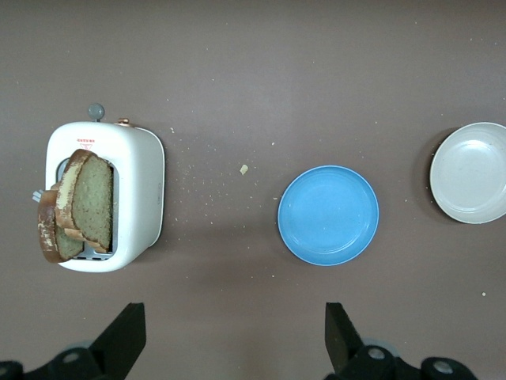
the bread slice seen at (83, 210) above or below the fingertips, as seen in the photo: above
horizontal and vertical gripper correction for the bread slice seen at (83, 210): 0.203 m to the left, 0.023 m up
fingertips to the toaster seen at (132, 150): 0.351 m
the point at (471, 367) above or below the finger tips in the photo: below
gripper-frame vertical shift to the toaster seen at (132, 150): 0.100 m up
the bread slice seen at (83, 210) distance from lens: 0.377 m
